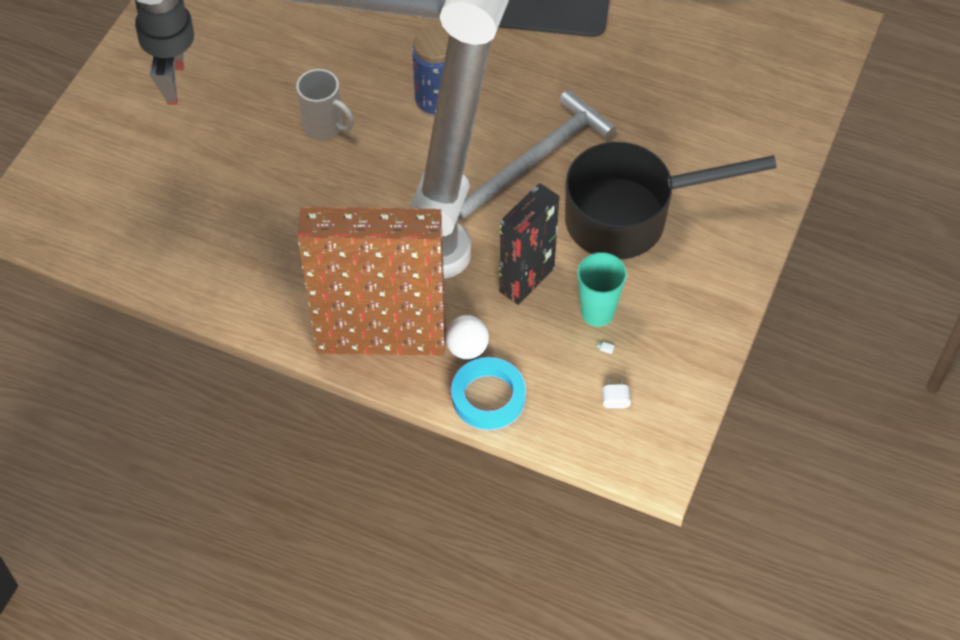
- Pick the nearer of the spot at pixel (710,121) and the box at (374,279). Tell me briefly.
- Closer: the box at (374,279)
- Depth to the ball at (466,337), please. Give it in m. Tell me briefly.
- About 2.47 m from the camera.
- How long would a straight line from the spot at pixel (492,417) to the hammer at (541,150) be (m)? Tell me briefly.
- Close to 0.51 m.
